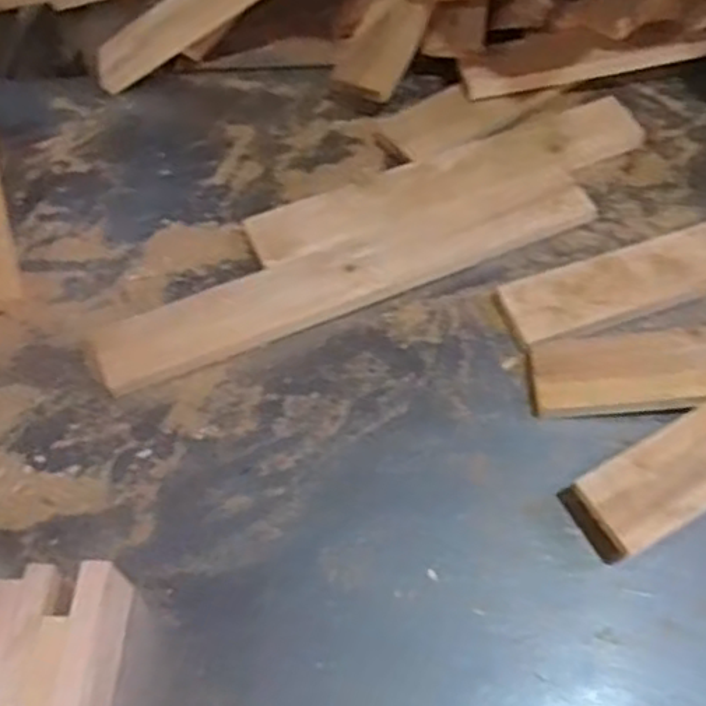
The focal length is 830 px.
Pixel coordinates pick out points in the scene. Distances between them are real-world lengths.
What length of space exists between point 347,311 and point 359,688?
34.2cm

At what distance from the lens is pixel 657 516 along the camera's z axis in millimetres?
612

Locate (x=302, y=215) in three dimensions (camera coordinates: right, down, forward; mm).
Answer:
(-49, -136, 844)

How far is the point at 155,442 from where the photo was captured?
0.723 metres

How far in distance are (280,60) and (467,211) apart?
1.116 feet

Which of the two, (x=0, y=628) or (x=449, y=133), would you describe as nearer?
(x=0, y=628)

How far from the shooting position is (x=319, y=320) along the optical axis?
0.784m

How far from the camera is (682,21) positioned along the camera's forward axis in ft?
3.052

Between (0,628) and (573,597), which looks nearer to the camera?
(0,628)

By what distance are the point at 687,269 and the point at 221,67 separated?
581mm

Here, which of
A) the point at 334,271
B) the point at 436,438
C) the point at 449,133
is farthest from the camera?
the point at 449,133

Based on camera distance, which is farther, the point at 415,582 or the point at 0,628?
the point at 415,582

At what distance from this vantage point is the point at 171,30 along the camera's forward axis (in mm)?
973

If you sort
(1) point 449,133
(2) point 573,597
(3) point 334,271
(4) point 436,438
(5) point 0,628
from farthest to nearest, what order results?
1. (1) point 449,133
2. (3) point 334,271
3. (4) point 436,438
4. (2) point 573,597
5. (5) point 0,628

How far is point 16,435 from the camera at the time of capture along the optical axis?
726 millimetres

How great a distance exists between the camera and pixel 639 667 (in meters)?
0.594

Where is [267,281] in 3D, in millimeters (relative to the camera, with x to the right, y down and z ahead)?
(-79, -67, 799)

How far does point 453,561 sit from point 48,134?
66.0 centimetres

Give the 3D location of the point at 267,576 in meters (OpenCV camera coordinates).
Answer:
(-0.065, 0.173, 0.642)

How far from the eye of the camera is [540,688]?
1.930ft

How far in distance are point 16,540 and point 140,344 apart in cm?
19.8

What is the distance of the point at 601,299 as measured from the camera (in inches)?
30.14

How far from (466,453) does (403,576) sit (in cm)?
12.1
